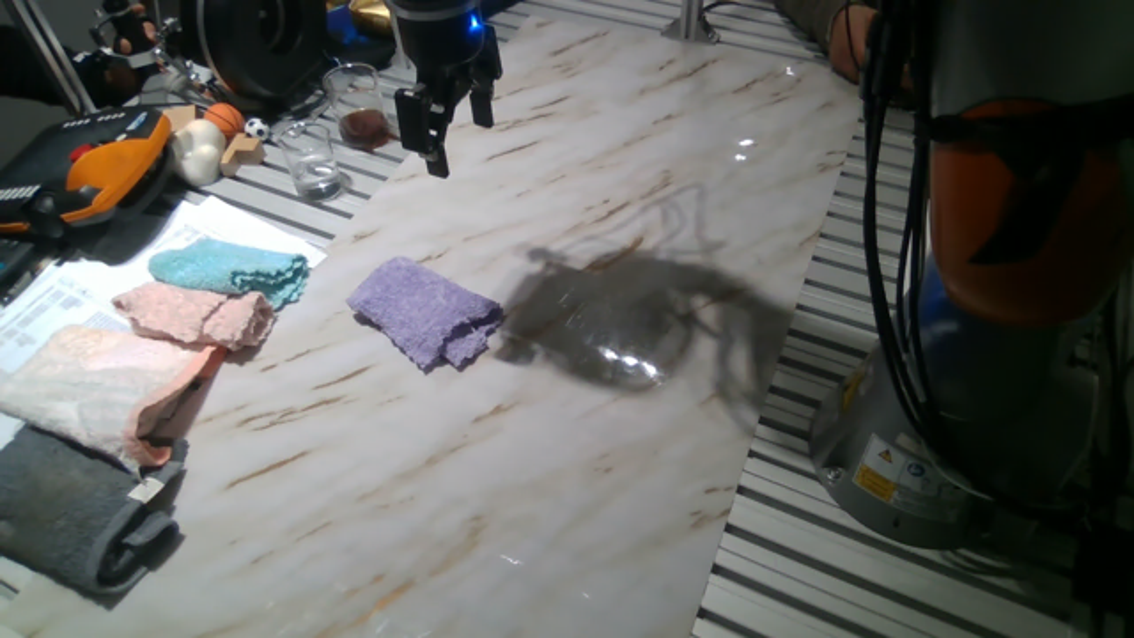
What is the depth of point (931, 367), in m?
0.669
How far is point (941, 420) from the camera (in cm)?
67.0
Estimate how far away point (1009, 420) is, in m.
0.656
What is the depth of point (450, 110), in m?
0.766
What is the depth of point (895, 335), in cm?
69.6
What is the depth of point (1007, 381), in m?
0.650
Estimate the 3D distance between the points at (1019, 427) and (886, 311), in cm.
14.0
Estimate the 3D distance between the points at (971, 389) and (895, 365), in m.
0.061
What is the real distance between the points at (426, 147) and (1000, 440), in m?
0.557
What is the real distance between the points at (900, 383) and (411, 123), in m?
0.485
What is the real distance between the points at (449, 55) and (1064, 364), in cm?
57.5
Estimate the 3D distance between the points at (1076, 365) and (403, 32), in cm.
63.4
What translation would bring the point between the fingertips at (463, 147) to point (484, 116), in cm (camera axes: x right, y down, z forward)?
2.1, -3.6, 1.2
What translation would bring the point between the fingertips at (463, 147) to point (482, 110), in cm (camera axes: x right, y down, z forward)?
1.9, -4.0, 0.8
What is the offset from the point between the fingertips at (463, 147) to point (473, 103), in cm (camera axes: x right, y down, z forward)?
1.0, -4.7, 0.7
